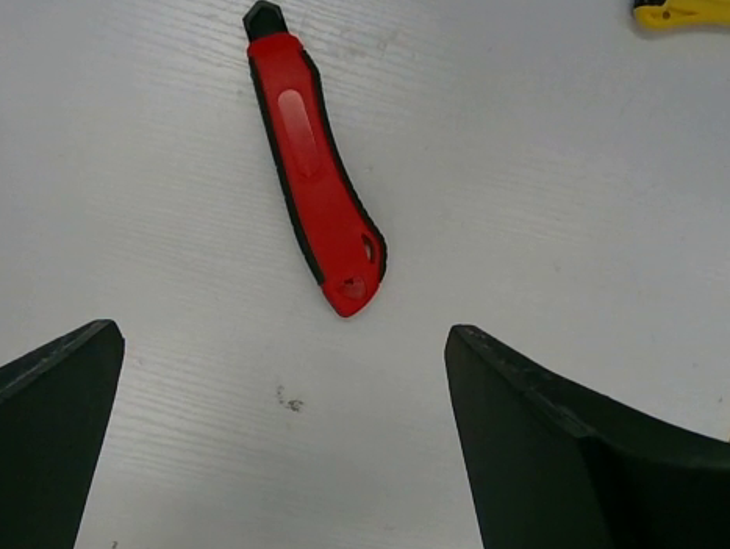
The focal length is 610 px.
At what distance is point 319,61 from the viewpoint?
304 millimetres

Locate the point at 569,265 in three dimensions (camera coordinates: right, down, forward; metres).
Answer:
(0.106, -0.005, 0.331)

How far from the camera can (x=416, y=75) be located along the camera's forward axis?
1.020 ft

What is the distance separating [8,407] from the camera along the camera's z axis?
0.090 meters

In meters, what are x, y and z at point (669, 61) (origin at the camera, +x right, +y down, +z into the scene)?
(0.156, -0.109, 0.327)

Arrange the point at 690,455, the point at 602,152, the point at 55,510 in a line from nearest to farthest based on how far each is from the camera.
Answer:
the point at 690,455 < the point at 55,510 < the point at 602,152

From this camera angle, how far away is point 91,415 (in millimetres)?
127

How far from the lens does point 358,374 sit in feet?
1.060

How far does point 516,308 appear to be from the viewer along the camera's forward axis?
0.330 metres

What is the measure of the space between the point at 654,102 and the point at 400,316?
17.1 cm

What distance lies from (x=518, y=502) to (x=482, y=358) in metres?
0.029

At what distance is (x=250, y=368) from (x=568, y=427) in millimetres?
246

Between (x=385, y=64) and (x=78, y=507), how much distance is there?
0.827 feet

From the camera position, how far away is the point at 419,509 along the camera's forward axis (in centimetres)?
33.5

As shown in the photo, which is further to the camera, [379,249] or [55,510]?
[379,249]

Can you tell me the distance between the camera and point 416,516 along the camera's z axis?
1.100 feet

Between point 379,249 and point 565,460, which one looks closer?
point 565,460

